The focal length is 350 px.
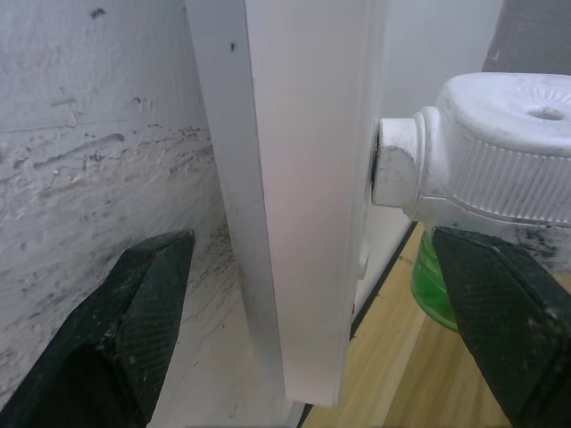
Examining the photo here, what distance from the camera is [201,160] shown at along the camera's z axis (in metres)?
0.093

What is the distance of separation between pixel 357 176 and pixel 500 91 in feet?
0.178

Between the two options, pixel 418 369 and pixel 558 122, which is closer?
pixel 558 122

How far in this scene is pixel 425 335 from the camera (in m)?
0.333

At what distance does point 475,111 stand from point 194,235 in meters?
0.079

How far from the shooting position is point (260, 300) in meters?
0.096

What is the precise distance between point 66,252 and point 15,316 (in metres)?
0.014

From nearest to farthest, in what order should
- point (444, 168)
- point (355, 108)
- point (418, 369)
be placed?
point (355, 108)
point (444, 168)
point (418, 369)

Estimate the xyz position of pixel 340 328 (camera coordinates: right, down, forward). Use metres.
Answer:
(0.015, 0.033, 0.098)

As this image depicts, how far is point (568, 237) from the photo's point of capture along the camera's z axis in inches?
3.23

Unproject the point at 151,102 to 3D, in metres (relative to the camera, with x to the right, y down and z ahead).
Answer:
(-0.028, -0.023, 0.074)

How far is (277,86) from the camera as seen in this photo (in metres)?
0.061

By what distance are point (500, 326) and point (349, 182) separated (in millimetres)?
42

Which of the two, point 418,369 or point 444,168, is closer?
point 444,168

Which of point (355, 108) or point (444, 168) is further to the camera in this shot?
point (444, 168)

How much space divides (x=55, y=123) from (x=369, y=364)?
1.046 feet

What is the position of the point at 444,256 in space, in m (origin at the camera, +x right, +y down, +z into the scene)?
(0.043, 0.012, 0.095)

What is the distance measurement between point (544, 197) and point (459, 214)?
0.018 meters

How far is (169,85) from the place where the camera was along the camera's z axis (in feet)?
0.248

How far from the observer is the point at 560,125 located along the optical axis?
0.078 meters

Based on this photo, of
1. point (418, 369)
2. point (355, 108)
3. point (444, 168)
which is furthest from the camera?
point (418, 369)

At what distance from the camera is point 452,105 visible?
86mm

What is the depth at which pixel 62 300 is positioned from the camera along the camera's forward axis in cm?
6.7
